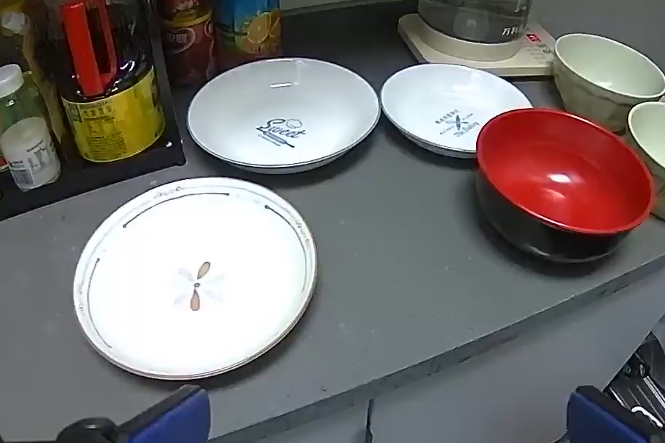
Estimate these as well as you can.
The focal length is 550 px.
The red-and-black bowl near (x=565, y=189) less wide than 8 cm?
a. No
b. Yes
a

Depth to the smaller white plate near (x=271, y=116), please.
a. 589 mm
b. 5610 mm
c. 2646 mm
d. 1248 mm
a

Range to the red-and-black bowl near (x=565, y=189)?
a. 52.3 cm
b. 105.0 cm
a

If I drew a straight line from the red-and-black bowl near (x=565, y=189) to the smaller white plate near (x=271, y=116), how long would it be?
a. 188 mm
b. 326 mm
b

